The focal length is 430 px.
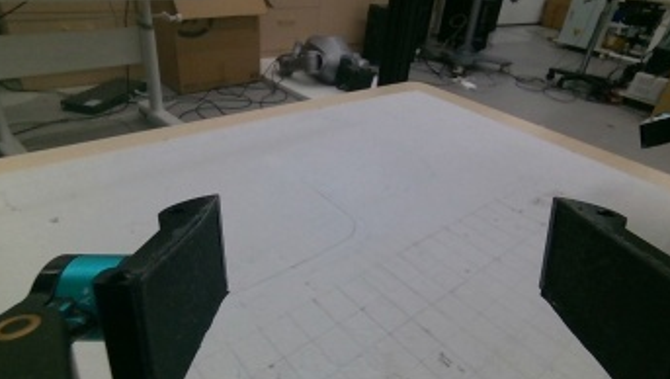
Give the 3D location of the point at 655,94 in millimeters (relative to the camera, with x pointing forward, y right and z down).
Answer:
(2820, 2165, -640)

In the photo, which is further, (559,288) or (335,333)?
(335,333)

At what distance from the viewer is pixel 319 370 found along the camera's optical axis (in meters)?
0.22

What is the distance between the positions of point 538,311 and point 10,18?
7.054ft

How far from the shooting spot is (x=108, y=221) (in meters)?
0.31

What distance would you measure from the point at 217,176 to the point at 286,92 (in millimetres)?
2213

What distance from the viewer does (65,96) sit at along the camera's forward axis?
216.9 cm

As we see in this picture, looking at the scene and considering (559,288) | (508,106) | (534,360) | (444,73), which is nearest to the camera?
(559,288)

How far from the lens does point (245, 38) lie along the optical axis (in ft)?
8.03

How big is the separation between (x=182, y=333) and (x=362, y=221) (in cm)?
27.2

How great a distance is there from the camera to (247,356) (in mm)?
225

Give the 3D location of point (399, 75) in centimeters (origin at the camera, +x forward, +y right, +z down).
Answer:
(150.2, 22.8, -40.3)

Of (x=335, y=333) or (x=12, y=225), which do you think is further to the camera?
(x=12, y=225)

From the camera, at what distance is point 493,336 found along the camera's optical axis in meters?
0.25

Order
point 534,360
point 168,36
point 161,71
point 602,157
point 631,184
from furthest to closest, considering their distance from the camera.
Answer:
point 161,71 > point 168,36 > point 602,157 > point 631,184 > point 534,360

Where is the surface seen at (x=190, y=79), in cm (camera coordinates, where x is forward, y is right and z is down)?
(233.8, -78.8, -60.2)

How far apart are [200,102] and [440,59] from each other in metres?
2.02

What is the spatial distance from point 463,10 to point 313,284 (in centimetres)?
397.4

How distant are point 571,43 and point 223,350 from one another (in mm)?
4813

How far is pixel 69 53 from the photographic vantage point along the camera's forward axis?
1.66 metres

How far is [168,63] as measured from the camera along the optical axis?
231.8 centimetres

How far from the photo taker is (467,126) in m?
0.55
